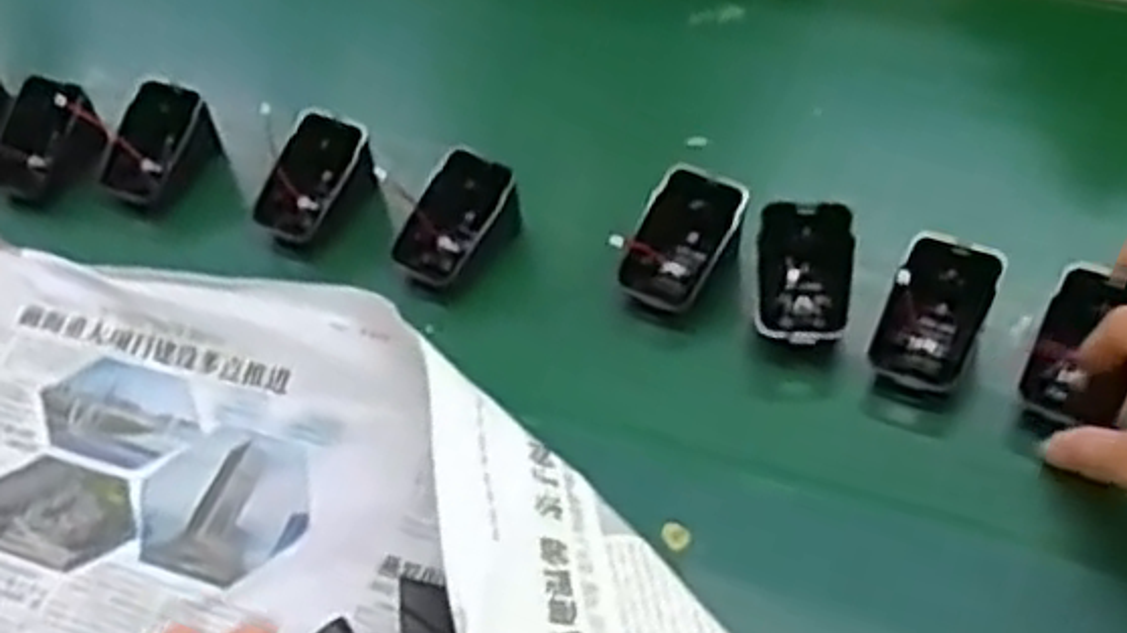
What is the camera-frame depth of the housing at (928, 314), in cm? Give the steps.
Edges: (962, 242), (904, 390)
Physical size across the view ≈ 7.1 cm
Size in the image = √((962 - 904)² + (390 - 242)²) = 159 px
Focal length ≈ 1220 px
Distance = focal length · physical size / size in the image = 1220 · 7.1 / 159 = 54.5 cm
